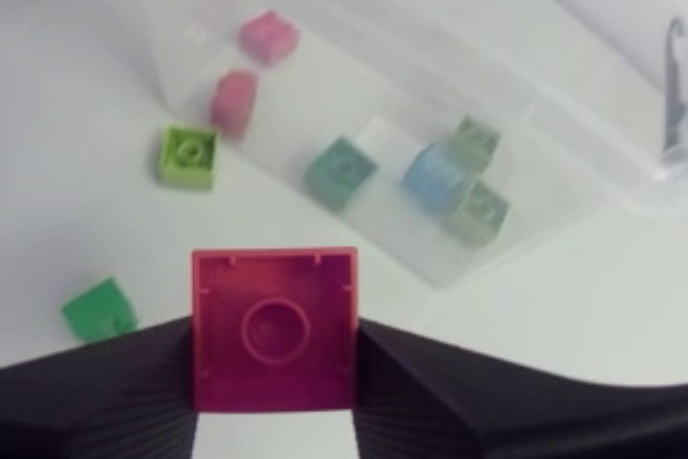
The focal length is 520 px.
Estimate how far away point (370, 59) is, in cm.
19.3
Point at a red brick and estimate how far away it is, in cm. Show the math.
Pixel: (274, 331)
Edges: (274, 249), (274, 410)
Size in pixels = 410 - 249 = 161 px
Actual size ≈ 3.2 cm
Depth = focal length * actual size / size in pixels = 520 * 3.2 / 161 = 10.3 cm
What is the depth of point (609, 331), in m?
0.298
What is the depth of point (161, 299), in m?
0.271
